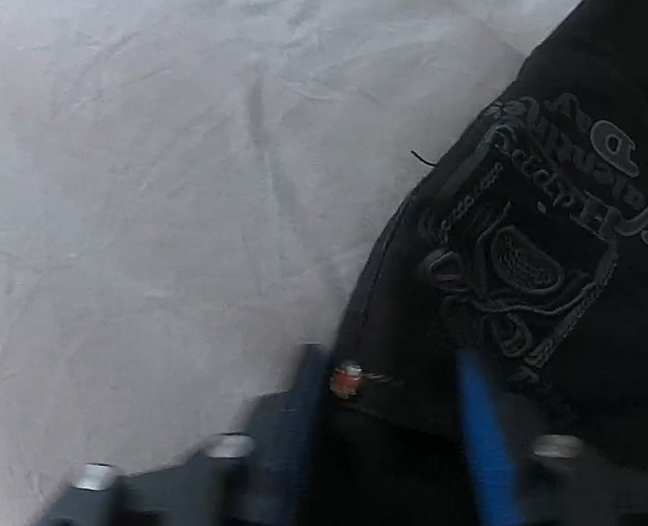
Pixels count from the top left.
Which is farther out, the spot at (x=53, y=158) or the spot at (x=522, y=496)?
the spot at (x=53, y=158)
What distance separates the spot at (x=372, y=106) from the camera? Roughly is fine.
around 15 cm
What distance is the spot at (x=245, y=79) from the camera at? Roughly is fine.
around 15 cm
How far away does the spot at (x=428, y=245) sit from the point where this was shot? Roughly is fine.
around 14 cm
depth from camera for the spot at (x=581, y=235)
Roughly is fine.
around 14 cm
Let me know the depth of the spot at (x=442, y=287). Roughly is fine.
around 14 cm
How far is the spot at (x=581, y=235) to the spot at (x=522, y=496)? Roughly is fine.
around 10 cm
